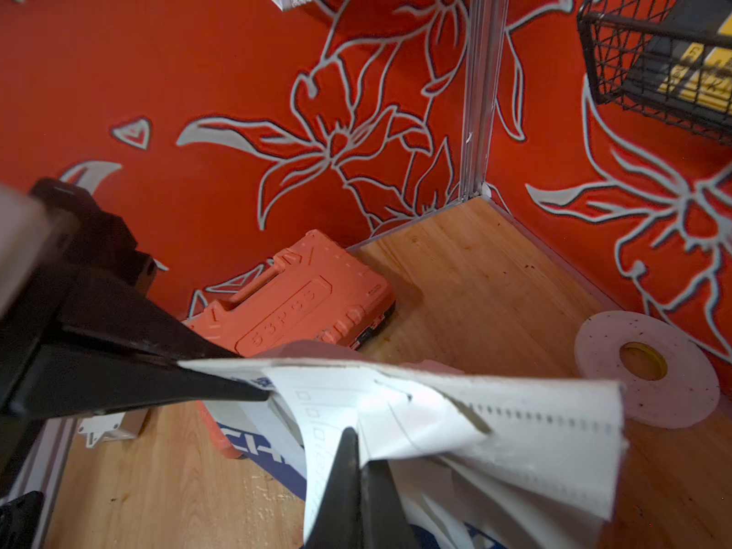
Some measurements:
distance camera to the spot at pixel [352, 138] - 47 centimeters.
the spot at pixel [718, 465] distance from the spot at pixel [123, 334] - 47 centimeters.
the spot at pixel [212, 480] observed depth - 35 centimeters.
